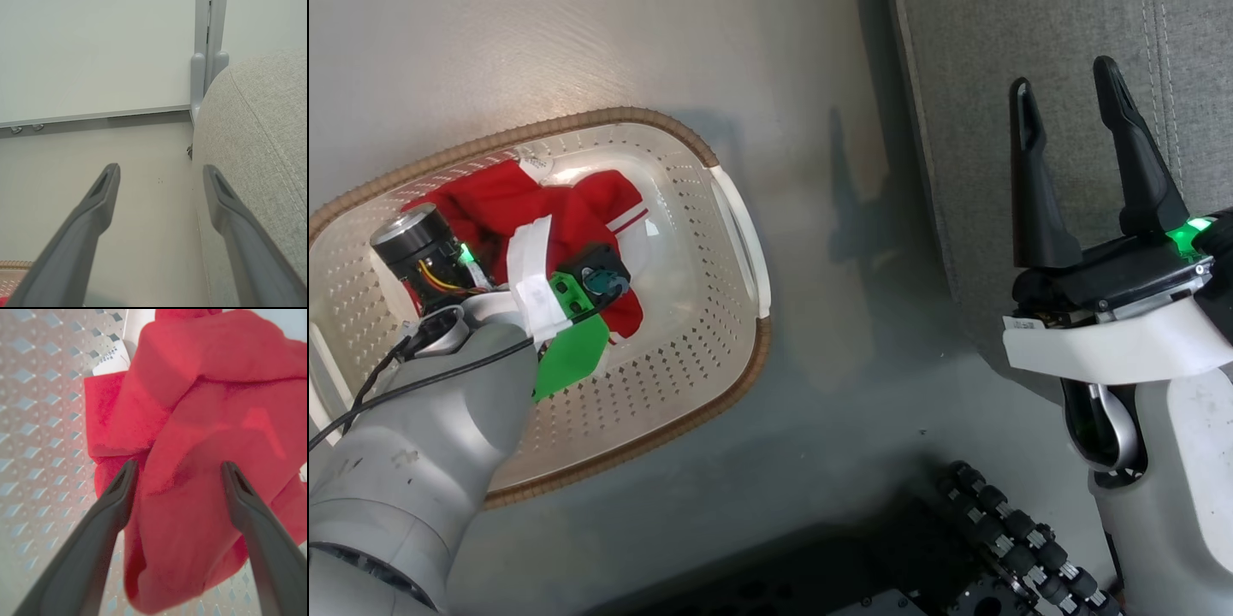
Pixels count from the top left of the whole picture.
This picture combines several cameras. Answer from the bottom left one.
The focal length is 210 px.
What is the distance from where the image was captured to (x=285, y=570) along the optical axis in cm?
5.5

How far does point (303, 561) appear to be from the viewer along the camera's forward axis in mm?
55

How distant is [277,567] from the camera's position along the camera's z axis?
5.6 centimetres

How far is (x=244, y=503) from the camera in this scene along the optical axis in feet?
0.249

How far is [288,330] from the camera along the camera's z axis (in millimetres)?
129

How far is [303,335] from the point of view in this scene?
0.128 m
